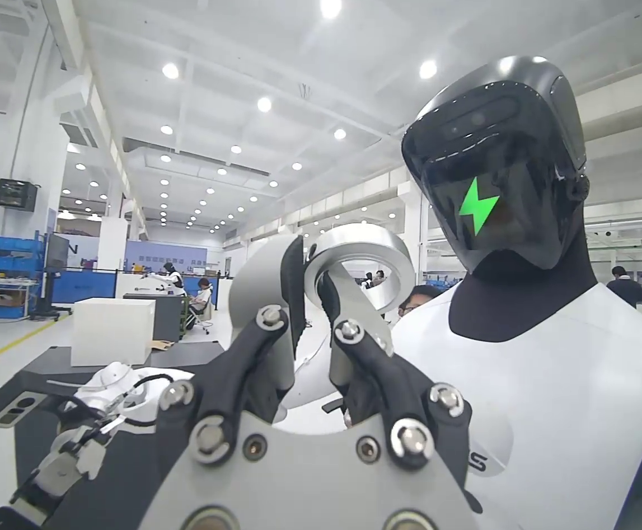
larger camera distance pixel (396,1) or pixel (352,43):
Pixel (352,43)
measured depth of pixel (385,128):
6.06 metres
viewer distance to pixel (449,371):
0.27 metres
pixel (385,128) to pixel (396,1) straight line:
2.59 metres
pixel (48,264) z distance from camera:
4.82 metres
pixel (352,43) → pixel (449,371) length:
5.42 metres
